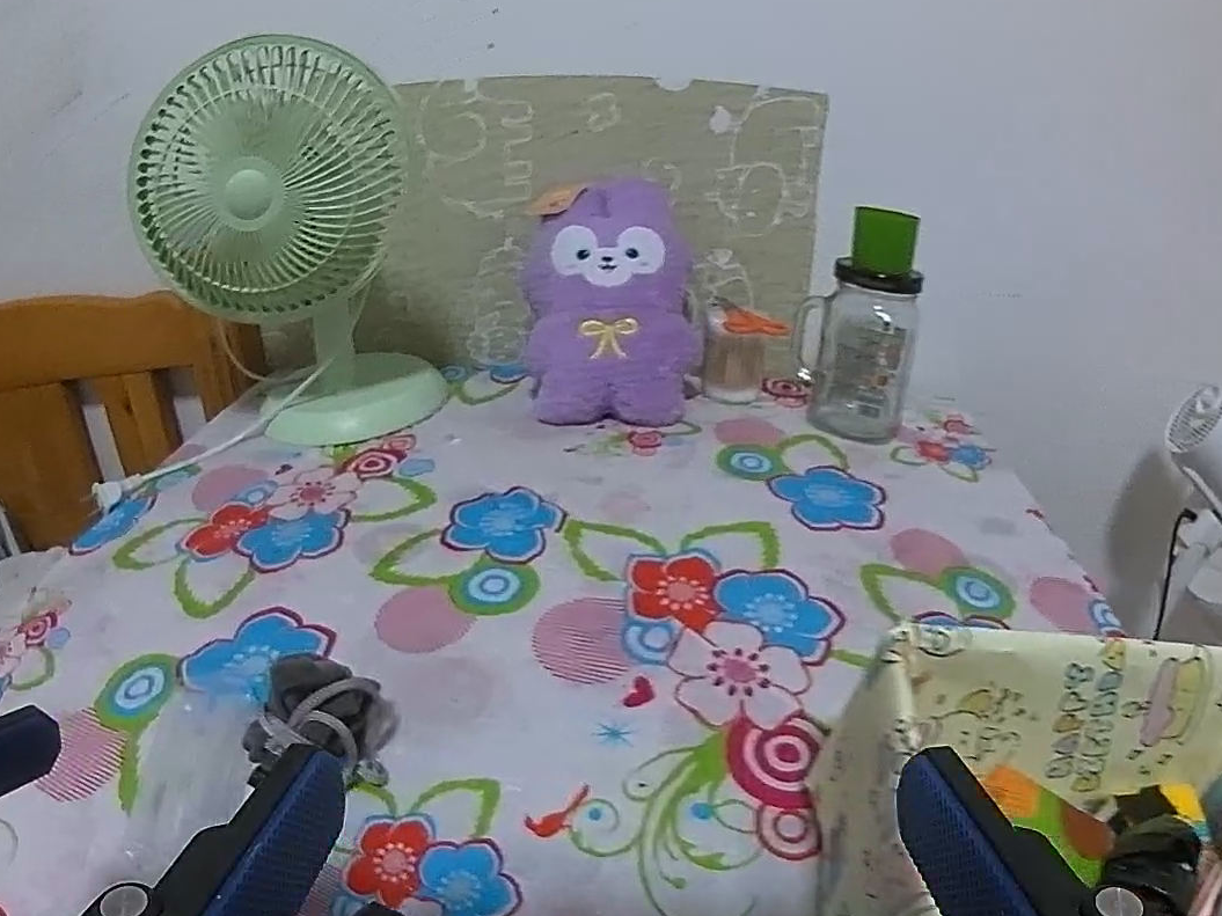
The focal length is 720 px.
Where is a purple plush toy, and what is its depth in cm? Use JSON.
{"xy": [614, 344], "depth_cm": 53.7}
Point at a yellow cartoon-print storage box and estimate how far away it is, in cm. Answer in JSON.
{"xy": [1097, 720], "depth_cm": 21.5}
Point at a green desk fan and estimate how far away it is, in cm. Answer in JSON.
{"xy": [273, 155], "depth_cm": 37.4}
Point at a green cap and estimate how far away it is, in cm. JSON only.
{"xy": [885, 234], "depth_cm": 47.5}
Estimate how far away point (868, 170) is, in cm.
56.3
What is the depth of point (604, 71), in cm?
52.8
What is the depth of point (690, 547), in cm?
42.5
